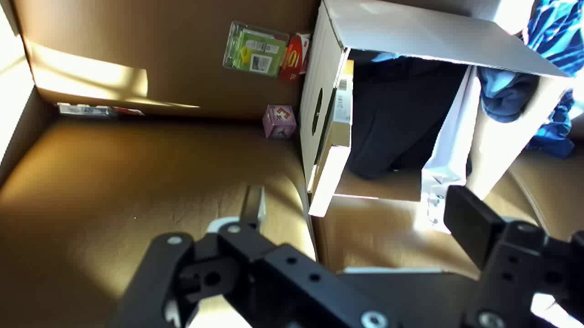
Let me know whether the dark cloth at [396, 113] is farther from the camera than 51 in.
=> nope
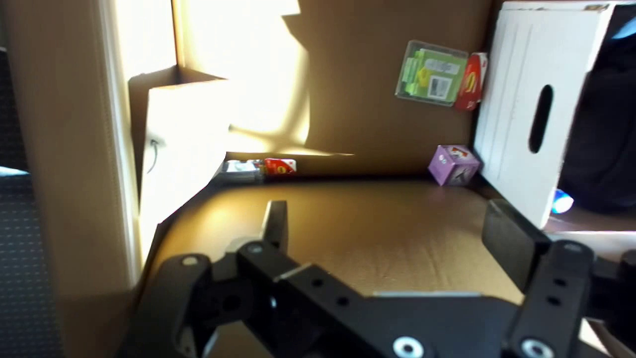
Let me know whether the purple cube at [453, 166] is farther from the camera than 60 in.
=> nope
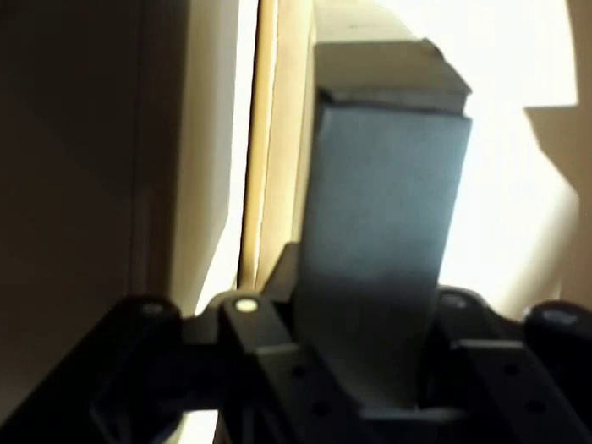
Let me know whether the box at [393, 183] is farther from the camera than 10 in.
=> nope
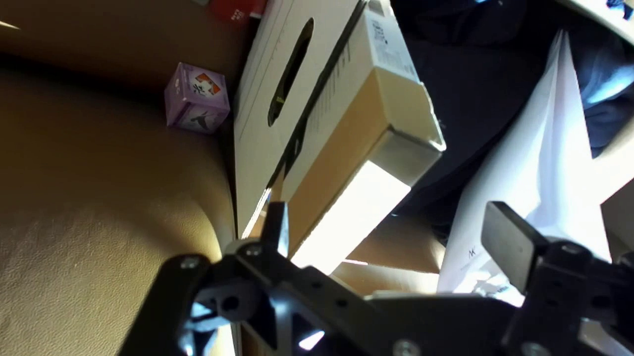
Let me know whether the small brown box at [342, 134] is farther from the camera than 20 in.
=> nope
